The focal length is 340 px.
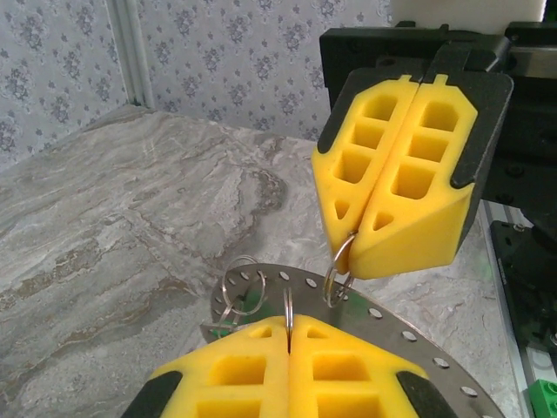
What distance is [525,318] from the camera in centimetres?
36.3

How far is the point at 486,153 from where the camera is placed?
0.307 ft

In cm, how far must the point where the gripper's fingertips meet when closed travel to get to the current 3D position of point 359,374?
2.9

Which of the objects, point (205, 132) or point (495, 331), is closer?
point (495, 331)

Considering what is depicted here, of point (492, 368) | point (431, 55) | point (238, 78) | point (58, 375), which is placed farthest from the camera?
point (238, 78)

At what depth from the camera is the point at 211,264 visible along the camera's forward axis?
0.406 m

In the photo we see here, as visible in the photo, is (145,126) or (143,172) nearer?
(143,172)

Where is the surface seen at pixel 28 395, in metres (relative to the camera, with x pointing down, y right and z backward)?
(0.155, -0.212, -0.282)

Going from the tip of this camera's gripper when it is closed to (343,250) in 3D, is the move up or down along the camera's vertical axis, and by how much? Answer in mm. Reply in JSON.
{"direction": "up", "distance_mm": 23}

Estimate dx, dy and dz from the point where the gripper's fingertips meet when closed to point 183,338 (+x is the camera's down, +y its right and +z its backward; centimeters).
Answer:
(9.0, -9.8, -23.8)

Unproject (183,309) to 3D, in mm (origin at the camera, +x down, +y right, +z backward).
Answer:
(104, -104, -355)

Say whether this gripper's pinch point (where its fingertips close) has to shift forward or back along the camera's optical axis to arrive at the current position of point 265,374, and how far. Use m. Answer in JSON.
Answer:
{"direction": "back", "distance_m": 0.029}

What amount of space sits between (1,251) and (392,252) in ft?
1.558

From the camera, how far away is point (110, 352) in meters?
0.315

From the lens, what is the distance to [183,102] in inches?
31.31

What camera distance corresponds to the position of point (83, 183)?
1.682ft

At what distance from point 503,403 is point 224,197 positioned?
40.0 cm

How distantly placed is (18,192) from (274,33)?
504 millimetres

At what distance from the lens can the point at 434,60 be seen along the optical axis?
0.112 metres

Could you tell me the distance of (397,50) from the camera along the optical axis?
127mm

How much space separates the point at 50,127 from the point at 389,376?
28.87 inches

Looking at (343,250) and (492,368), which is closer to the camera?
(343,250)

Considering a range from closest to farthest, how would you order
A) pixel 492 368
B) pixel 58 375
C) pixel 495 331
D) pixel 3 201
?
pixel 58 375 < pixel 492 368 < pixel 495 331 < pixel 3 201

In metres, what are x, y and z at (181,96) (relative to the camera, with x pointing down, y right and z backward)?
(-0.262, -0.234, -0.787)

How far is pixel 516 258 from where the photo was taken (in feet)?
1.337

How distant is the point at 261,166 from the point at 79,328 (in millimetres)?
351

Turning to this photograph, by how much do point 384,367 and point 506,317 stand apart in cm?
39.3
